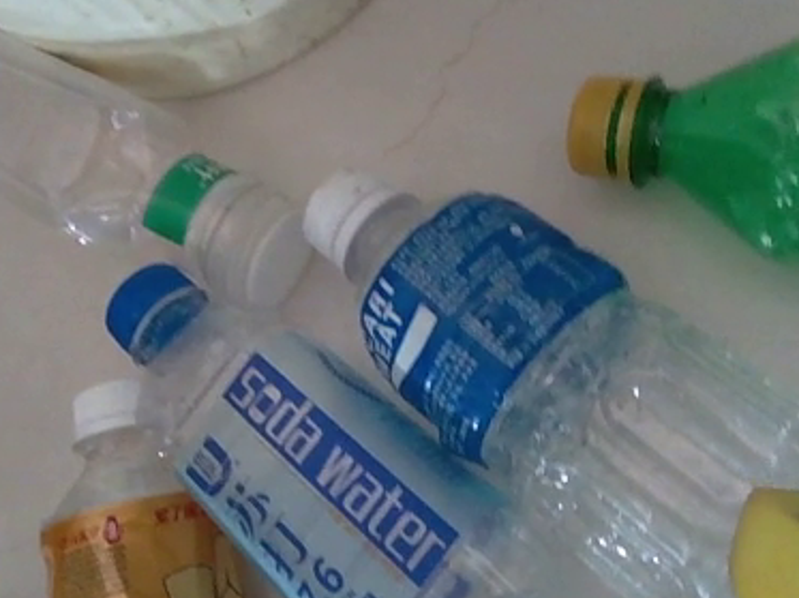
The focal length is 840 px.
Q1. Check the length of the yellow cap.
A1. 2.9 cm

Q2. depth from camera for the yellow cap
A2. 23.6 cm

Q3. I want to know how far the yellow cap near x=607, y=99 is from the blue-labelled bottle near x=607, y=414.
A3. 9.2 cm

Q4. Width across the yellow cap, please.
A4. 1.6 cm

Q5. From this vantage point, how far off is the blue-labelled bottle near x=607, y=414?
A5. 19.0 cm

